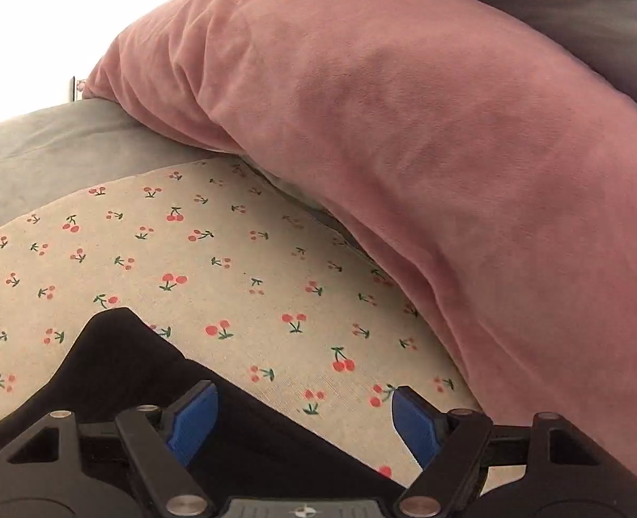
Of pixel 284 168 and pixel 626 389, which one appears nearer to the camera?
pixel 626 389

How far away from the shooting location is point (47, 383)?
146mm

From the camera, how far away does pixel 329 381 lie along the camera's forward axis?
0.652 feet

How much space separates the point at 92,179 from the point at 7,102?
33.38 inches

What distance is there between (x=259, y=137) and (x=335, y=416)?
163mm

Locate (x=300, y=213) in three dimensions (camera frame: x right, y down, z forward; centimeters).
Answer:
(-1.4, -3.5, 30.9)

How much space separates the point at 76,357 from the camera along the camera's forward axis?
0.486 feet

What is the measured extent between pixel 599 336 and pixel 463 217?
0.267ft

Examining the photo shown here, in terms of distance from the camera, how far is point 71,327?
0.185 meters

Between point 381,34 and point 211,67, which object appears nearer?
point 381,34

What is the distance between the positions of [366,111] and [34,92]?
1.037 metres

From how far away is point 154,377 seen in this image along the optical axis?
15.0 centimetres

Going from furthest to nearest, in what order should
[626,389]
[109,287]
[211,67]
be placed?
1. [211,67]
2. [109,287]
3. [626,389]

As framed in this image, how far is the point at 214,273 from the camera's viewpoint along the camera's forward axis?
0.778ft

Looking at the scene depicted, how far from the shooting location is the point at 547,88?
0.494ft

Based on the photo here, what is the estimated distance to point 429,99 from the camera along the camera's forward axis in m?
0.170

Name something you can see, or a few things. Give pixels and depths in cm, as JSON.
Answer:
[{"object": "black pants", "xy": [147, 362], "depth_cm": 15.3}]

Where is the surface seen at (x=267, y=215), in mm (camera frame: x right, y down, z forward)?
(-38, -32, 295)
